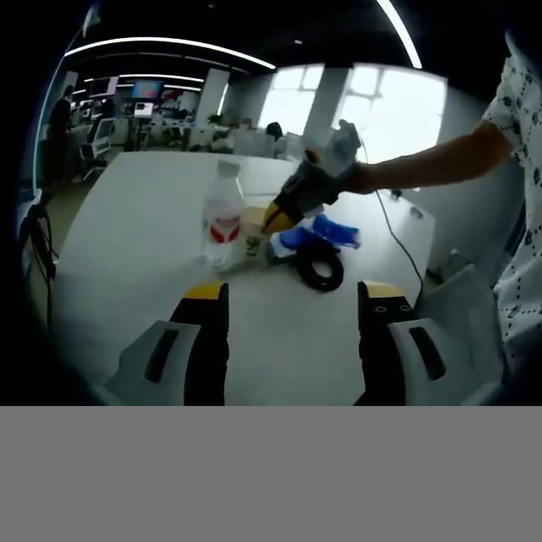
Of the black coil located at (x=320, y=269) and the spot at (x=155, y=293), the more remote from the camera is the black coil located at (x=320, y=269).
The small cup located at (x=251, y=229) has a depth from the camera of 27.7 cm.
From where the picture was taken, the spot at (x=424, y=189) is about 187.8 cm away.
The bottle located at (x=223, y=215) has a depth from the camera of 22.4 cm.
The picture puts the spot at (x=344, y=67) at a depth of 239.7 cm.
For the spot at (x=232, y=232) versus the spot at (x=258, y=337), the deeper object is the spot at (x=232, y=232).
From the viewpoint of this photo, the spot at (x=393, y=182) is 26.1 cm away.
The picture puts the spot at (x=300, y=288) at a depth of 28.9 cm.
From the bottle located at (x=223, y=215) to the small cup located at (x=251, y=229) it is 6.3 cm.
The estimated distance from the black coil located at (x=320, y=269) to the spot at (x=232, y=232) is 19.8 cm.
